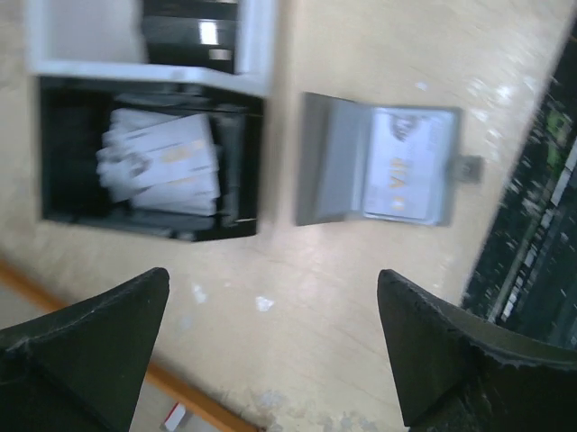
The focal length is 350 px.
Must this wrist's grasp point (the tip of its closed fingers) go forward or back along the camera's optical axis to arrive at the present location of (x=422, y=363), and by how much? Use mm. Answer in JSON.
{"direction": "back", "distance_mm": 59}

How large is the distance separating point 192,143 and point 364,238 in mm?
184

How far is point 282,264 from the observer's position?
1.148 ft

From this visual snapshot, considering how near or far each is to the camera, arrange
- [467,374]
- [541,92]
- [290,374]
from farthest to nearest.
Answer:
[290,374]
[541,92]
[467,374]

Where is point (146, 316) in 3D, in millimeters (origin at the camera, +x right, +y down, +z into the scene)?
(-48, 32, 115)

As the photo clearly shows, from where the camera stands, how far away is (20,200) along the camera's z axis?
386 millimetres

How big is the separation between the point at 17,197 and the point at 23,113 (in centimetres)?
9.2

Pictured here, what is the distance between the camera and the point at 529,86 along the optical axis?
0.292m

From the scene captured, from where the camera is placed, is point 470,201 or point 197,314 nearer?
point 470,201

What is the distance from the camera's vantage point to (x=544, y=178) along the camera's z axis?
0.303m

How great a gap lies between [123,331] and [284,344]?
0.285 metres

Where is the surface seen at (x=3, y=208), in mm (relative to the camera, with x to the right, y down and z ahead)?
(-327, -12, 391)

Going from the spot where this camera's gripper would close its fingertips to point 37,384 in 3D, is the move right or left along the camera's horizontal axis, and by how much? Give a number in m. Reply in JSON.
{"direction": "left", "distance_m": 0.040}

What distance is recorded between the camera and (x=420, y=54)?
11.83 inches

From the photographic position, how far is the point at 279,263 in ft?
1.150

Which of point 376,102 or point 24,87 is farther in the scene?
point 24,87

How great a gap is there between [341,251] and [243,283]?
0.105 metres

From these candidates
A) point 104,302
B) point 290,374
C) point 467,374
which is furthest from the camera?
point 290,374

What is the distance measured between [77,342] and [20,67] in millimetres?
412

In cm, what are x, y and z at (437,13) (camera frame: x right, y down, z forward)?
(12.2, -17.4, 29.3)

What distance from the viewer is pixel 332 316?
1.152ft

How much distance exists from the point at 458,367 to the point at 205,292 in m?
0.326

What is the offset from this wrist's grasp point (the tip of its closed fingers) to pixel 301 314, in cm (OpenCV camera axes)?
(1.7, 7.2, 20.7)

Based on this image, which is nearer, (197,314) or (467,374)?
(467,374)

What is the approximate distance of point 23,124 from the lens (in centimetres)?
37.1

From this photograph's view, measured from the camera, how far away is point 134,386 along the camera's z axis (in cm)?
10.6

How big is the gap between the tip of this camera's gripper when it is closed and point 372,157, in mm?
193
